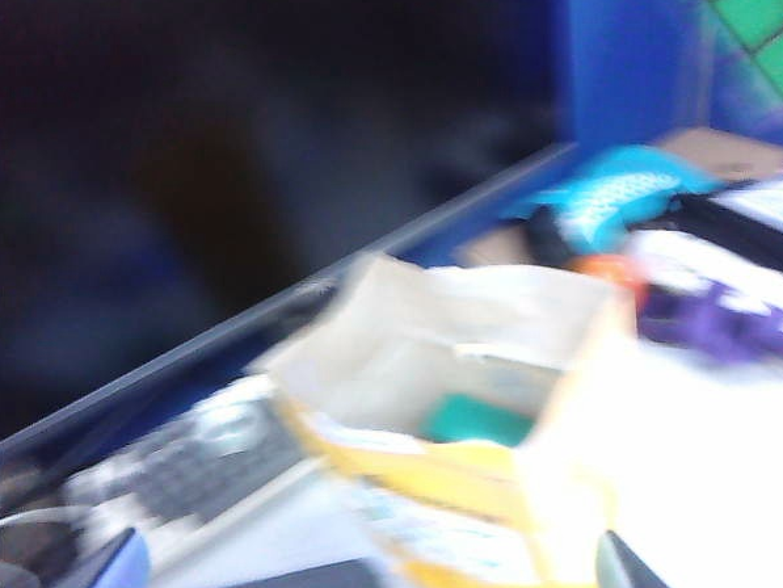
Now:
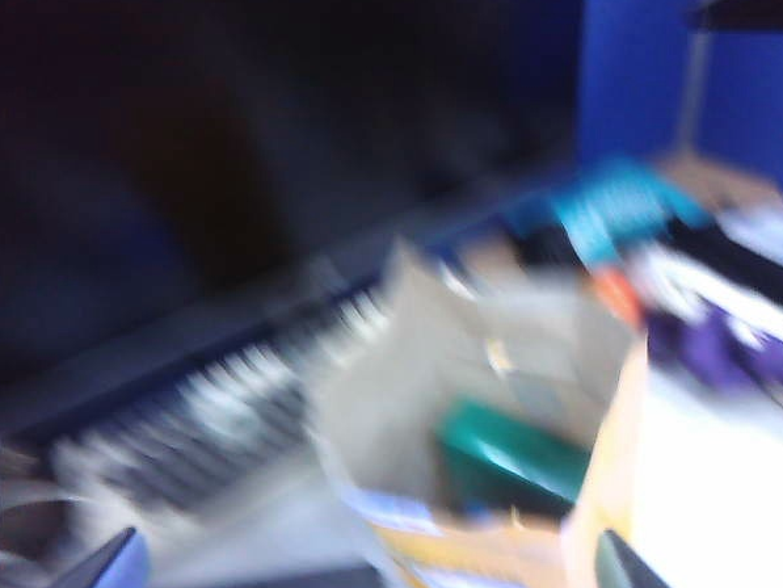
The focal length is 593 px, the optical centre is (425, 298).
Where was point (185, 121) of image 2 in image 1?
[144, 151]
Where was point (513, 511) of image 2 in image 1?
hidden
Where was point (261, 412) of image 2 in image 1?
[261, 424]
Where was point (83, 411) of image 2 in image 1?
[91, 437]
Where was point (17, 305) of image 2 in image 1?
[3, 343]
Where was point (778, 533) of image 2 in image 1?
[779, 507]
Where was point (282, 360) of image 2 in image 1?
hidden
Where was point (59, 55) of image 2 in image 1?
[11, 103]
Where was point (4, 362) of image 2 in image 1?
out of view
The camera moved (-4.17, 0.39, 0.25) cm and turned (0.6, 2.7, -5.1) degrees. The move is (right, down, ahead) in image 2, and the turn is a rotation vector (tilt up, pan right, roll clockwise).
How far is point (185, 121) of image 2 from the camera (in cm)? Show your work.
Same point in image 1: (144, 151)
Lens distortion: small
With the camera's turn undone = (144, 151) rotated by (-0.6, -2.7, 5.1) degrees = (124, 128)
Disparity in x = 124 - 185 = -61 px
Pixels from centre = 124 - 425 = -301 px
Depth = (focal length * move right - pixels from centre * move ahead) / disparity = (593 * (-4.17) - (-301) * 0.25) / (-61) = (-2472.81 - (-75.25)) / (-61) = -2397.56 / (-61) = 39.3 cm
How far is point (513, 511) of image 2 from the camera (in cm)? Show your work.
Same point in image 1: hidden, so can't triangulate
Depth ~ 39.0 cm
